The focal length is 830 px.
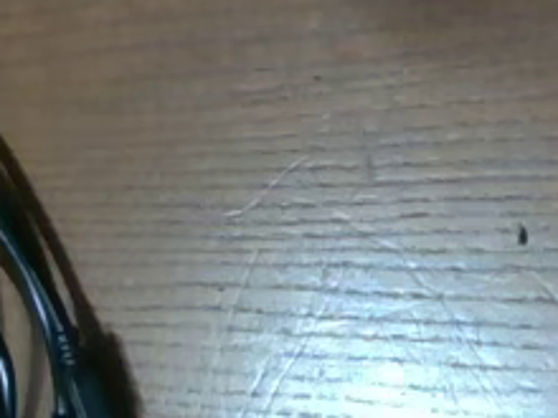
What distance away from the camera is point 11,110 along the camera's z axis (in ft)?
0.671

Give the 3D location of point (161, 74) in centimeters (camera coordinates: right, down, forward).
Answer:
(-2.7, -3.1, 19.0)

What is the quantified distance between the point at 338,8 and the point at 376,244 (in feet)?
0.168

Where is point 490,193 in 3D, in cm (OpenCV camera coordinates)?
(4.3, -0.3, 17.3)

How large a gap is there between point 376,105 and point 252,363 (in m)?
0.069

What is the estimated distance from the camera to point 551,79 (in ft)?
0.540

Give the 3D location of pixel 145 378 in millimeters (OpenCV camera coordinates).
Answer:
(-35, 44, 210)

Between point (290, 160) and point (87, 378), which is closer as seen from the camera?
point (290, 160)

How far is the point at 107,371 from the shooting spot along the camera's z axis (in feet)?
0.699

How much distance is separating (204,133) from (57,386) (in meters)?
0.078

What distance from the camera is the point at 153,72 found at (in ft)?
0.624

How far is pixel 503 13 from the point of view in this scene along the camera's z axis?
164 millimetres

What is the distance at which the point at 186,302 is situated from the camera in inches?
7.91

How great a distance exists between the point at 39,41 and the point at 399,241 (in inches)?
3.86

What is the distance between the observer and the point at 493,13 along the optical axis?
0.165 m

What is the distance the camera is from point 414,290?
0.182 meters

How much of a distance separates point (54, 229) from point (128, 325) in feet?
0.102

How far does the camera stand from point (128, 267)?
20.4 cm

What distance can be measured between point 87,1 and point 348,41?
63 mm
